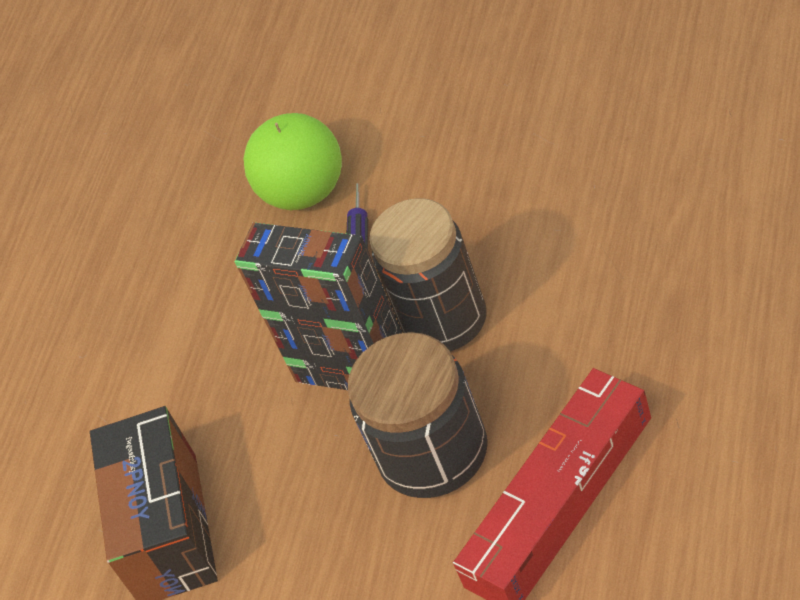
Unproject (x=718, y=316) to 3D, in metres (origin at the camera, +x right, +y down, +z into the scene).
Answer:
(0.247, 0.013, 1.447)

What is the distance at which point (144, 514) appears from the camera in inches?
54.18

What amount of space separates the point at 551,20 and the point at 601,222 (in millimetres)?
247

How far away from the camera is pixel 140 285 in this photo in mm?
1615

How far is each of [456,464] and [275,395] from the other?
19.4 centimetres

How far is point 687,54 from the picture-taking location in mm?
1622

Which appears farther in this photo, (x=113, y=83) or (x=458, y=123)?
(x=113, y=83)

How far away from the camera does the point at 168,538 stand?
135.8 cm

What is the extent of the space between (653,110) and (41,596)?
2.126 ft

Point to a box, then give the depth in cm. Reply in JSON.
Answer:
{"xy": [553, 489], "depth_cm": 134.3}

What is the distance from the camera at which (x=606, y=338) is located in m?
1.46

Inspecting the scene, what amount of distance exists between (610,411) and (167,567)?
0.35 metres

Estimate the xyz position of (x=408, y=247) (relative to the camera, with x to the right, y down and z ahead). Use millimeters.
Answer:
(6, -40, 1409)

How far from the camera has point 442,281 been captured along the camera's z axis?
1.42 m

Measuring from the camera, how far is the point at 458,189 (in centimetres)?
159.3

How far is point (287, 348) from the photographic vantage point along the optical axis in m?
1.47

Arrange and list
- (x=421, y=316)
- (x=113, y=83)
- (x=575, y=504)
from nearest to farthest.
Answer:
(x=575, y=504) → (x=421, y=316) → (x=113, y=83)

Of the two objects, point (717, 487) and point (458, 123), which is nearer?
point (717, 487)
